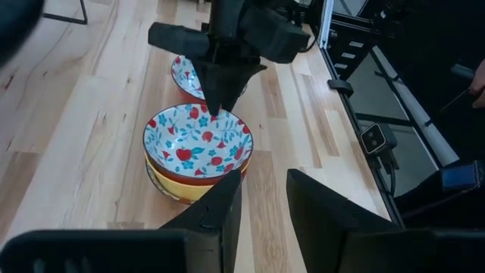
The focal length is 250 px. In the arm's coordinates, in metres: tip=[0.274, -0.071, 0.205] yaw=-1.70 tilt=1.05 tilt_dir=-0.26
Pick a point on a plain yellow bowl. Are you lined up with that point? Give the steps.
Plain yellow bowl: pixel (191, 192)
Going straight down, the gripper lands: below the picture
Error right in the picture ≈ -0.035 m
Error up in the picture ≈ 0.060 m
Picture right, in the arm's axes = (cos(yaw), sin(yaw)) = (cos(-1.70), sin(-1.70)) = (-0.129, -0.992)
Picture up, in the arm's axes = (-sin(yaw), cos(yaw)) = (0.992, -0.129)
Move = error right * picture right + error up * picture up = -0.035 * (-0.129, -0.992) + 0.060 * (0.992, -0.129) = (0.064, 0.027) m
Target = tip + move = (0.274, -0.071) + (0.064, 0.027) = (0.338, -0.044) m
Length of the move = sqrt(0.064^2 + 0.027^2) = 0.069 m
Lined up (within 0.02 m)? 0.069 >= 0.02, so no
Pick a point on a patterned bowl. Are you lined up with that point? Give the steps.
Patterned bowl: pixel (198, 143)
Going straight down, the gripper lands: below the picture
Error right in the picture ≈ -0.036 m
Error up in the picture ≈ 0.143 m
Picture right, in the arm's axes = (cos(yaw), sin(yaw)) = (cos(-1.70), sin(-1.70)) = (-0.129, -0.992)
Picture up, in the arm's axes = (-sin(yaw), cos(yaw)) = (0.992, -0.129)
Move = error right * picture right + error up * picture up = -0.036 * (-0.129, -0.992) + 0.143 * (0.992, -0.129) = (0.146, 0.017) m
Target = tip + move = (0.274, -0.071) + (0.146, 0.017) = (0.420, -0.054) m
Length of the move = sqrt(0.146^2 + 0.017^2) = 0.147 m
Lined up (within 0.02 m)? 0.147 >= 0.02, so no
